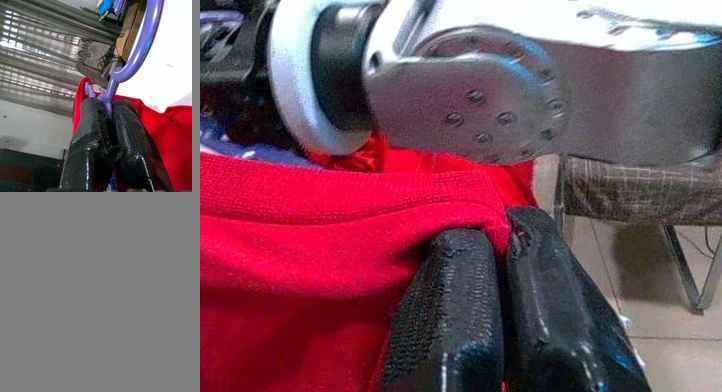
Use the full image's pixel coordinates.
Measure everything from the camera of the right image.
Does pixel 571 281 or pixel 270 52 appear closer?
pixel 571 281

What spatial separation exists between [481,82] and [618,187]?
891mm

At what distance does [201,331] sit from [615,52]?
12.4cm

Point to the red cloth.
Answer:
(252,298)

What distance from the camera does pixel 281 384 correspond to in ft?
0.375

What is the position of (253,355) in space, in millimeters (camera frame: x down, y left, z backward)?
(40, 52, -112)

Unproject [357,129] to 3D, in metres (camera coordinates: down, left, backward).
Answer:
(-0.024, 0.038, -0.164)

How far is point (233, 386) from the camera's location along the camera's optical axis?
0.381 ft

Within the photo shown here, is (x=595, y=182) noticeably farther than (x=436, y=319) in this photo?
Yes

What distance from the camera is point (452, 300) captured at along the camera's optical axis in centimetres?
6.4

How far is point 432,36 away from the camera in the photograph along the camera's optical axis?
125 millimetres

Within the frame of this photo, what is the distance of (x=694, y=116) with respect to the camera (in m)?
0.124

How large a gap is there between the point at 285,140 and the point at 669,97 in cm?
12.9

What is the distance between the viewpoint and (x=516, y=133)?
5.55 inches

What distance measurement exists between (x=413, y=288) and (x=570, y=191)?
0.956 metres

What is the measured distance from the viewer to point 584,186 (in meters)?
0.975

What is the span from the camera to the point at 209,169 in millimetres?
93

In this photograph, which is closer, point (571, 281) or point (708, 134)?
point (571, 281)
